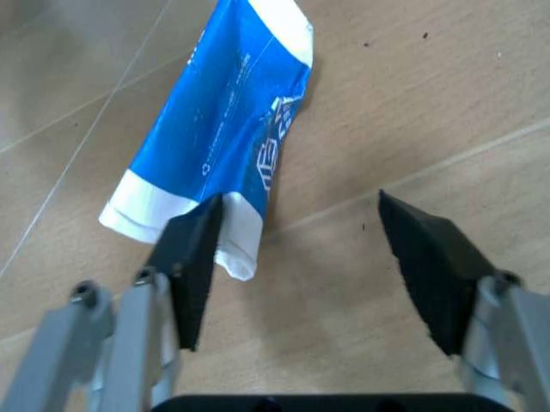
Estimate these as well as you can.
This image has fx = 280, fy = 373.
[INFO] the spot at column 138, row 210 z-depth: 12.7 centimetres
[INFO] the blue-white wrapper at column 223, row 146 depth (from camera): 14.9 centimetres
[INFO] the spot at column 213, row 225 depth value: 12.0 centimetres
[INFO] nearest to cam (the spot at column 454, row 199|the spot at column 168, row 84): The spot at column 454, row 199
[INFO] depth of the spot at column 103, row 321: 8.1 centimetres
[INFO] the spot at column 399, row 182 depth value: 14.4 centimetres
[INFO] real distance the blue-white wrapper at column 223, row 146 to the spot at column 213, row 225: 4.2 centimetres
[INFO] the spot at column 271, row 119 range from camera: 15.3 centimetres
